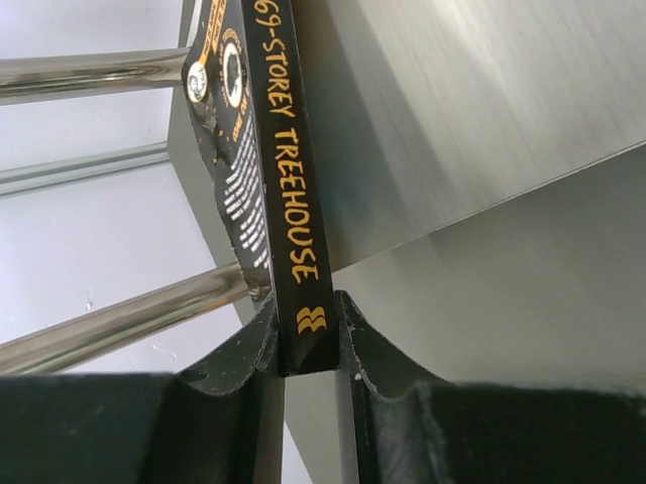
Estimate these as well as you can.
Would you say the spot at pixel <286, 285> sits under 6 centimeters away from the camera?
no

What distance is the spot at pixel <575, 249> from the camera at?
16.9 centimeters

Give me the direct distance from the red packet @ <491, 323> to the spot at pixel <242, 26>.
I'd need a view that shows the red packet, and this one doesn't.

